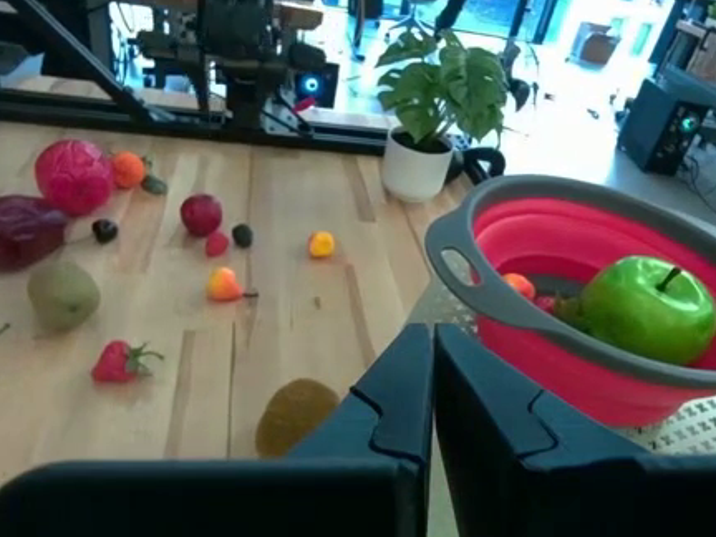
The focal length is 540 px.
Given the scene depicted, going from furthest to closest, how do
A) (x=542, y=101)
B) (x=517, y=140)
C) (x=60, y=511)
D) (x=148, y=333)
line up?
(x=542, y=101) → (x=517, y=140) → (x=148, y=333) → (x=60, y=511)

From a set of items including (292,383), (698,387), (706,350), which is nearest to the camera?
(698,387)

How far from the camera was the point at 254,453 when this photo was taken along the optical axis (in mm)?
415

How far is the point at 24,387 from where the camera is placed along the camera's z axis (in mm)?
432

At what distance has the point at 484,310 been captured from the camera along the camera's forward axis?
0.821 ft

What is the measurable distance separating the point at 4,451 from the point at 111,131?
535 mm

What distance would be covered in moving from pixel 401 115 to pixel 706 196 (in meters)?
3.284

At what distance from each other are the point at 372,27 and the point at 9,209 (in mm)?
4607

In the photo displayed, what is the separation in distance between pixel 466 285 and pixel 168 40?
17.14 inches

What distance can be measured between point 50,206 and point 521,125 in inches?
141.19

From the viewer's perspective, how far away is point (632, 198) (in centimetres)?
38.2

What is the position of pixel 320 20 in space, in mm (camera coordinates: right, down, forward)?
(-114, -774, 1679)

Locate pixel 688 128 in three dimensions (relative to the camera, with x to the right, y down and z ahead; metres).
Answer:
(2.054, -0.870, 3.195)

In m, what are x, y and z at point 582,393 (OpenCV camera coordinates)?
(0.118, 0.065, 0.276)

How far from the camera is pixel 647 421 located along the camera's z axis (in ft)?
0.945

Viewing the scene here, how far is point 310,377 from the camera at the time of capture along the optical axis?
48.4cm

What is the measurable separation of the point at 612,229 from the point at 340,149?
1.791ft

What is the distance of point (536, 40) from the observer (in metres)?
4.758

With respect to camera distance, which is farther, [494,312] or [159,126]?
[159,126]

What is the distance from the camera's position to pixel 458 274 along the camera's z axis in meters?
0.278

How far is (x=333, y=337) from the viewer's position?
0.530m

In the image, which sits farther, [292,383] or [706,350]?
[292,383]

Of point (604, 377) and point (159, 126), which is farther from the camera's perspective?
point (159, 126)
